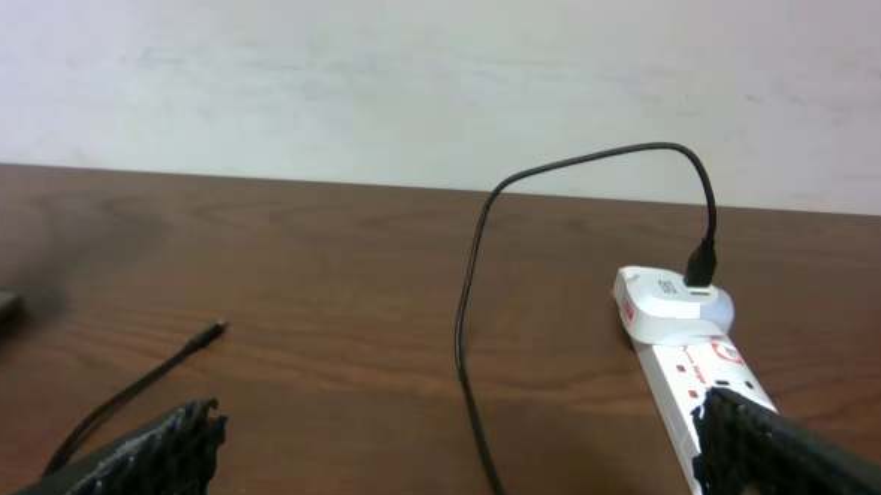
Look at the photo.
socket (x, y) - column 688, row 350
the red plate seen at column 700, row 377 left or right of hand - not in frame
